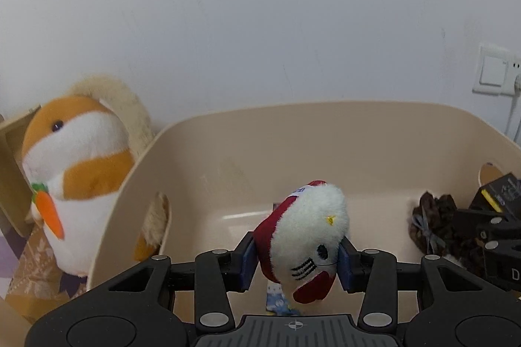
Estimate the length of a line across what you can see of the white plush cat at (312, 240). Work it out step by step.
Actual size ≈ 5.1 cm
Edge pixels: (269, 279), (346, 212)
Size in the image = sqrt((346 - 269)^2 + (279 - 212)^2) = 102 px
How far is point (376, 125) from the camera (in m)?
0.26
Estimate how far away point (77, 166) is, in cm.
16.1
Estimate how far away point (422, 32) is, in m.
0.33
